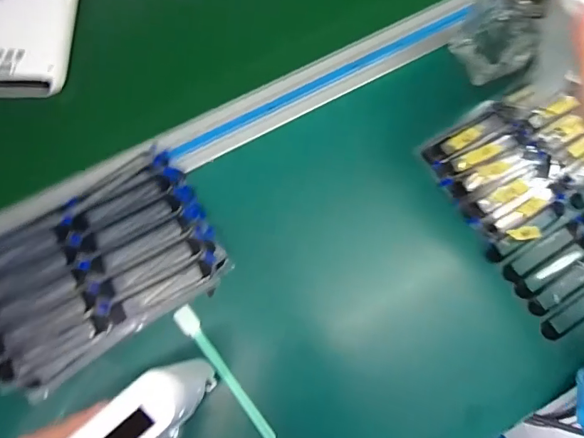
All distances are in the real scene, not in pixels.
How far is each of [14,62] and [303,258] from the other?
13.12 inches

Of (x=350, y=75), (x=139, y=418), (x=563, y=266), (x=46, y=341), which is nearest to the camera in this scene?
(x=139, y=418)

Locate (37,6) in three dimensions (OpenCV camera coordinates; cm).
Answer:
(-23.6, -19.7, 39.7)

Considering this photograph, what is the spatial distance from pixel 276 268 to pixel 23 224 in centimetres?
24.1

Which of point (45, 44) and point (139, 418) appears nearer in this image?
point (139, 418)

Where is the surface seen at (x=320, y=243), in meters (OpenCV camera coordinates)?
(0.030, 0.026, 0.489)

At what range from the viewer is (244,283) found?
0.476 metres

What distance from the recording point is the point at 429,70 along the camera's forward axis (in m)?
0.437

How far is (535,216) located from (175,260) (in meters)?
0.299

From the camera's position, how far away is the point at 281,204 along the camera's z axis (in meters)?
0.482

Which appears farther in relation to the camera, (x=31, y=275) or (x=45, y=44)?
(x=45, y=44)

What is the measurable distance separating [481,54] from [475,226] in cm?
15.8

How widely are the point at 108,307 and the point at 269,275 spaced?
0.188 metres

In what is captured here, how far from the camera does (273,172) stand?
474 millimetres

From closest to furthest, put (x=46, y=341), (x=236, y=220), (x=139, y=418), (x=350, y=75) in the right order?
(x=139, y=418) < (x=46, y=341) < (x=350, y=75) < (x=236, y=220)

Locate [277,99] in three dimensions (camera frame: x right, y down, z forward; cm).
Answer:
(-1.4, -11.3, 41.8)

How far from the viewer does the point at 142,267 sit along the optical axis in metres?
0.339

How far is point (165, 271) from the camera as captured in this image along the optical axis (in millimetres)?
339

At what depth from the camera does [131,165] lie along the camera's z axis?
368mm

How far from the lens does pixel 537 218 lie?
39.1 centimetres

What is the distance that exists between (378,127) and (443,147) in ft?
0.282

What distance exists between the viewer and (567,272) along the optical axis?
1.262 feet

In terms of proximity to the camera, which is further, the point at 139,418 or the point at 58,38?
the point at 58,38
